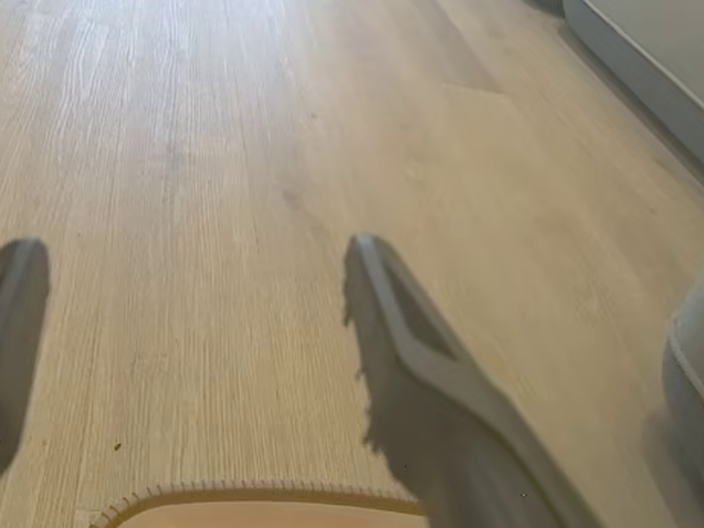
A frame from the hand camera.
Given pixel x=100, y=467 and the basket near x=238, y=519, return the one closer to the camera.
From the camera's viewpoint, the closer of pixel x=100, y=467 and the basket near x=238, y=519 is the basket near x=238, y=519.

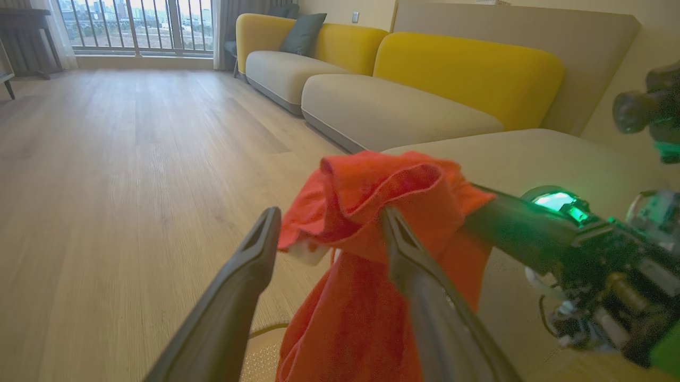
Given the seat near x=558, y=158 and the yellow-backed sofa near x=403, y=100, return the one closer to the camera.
From the camera's viewpoint, the closer of the seat near x=558, y=158 and the yellow-backed sofa near x=403, y=100 is the seat.

